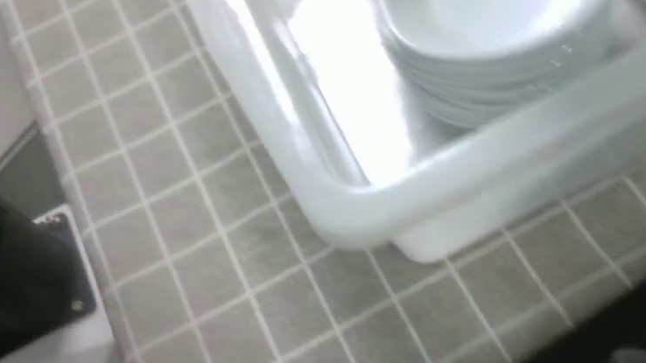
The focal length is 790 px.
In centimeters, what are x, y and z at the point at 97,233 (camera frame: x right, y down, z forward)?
(-15.0, 3.5, 54.1)

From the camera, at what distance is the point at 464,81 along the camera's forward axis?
43.1 cm

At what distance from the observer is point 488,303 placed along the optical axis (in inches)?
17.65

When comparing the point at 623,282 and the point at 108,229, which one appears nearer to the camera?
the point at 623,282

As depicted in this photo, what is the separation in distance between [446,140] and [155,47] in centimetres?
23.7

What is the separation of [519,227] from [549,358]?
0.091 meters

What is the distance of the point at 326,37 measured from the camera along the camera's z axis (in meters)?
0.564

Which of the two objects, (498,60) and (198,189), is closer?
(498,60)

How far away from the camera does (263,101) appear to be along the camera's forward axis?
0.380 m

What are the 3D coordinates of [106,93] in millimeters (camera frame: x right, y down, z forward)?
(-157, -64, 594)

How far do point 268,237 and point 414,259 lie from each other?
0.097 meters

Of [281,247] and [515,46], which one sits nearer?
[515,46]

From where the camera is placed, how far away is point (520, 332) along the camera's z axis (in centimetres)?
43.6

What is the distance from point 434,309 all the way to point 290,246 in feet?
0.332

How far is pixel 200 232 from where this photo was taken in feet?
1.707

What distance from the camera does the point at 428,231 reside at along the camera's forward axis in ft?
1.441

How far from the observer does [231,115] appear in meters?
0.555

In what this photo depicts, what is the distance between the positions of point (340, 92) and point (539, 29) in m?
0.162

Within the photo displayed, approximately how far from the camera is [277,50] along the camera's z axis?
42.6 centimetres

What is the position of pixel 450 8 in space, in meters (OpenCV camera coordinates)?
(0.073, -0.099, 0.452)

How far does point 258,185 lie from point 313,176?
0.573 ft
